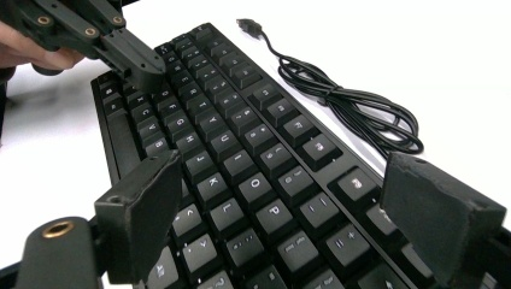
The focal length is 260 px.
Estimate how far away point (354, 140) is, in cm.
16.7
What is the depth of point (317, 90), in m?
0.187
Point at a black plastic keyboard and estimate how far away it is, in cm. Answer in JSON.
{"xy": [282, 225], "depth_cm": 12.1}
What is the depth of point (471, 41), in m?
0.206
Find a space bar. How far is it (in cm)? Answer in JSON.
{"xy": [121, 135], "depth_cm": 18.5}
